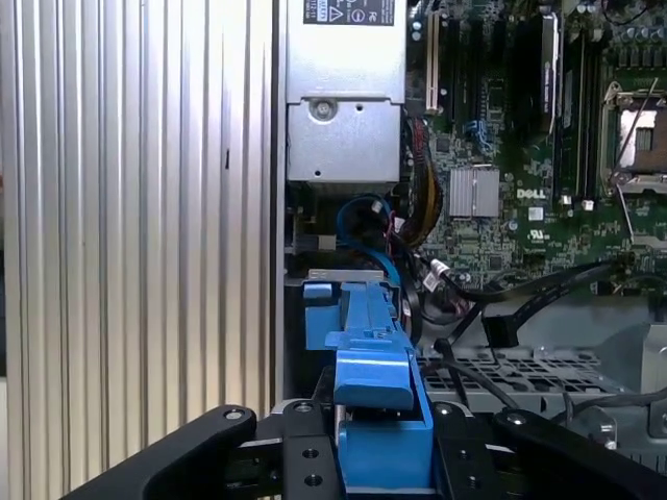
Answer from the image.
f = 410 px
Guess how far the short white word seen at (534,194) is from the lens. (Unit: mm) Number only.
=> 370
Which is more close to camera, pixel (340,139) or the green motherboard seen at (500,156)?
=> pixel (340,139)
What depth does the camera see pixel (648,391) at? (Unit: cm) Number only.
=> 29.8
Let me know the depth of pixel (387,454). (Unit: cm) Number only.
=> 10.4
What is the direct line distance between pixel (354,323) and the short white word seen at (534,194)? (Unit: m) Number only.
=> 0.281
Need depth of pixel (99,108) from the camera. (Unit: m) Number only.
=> 0.393
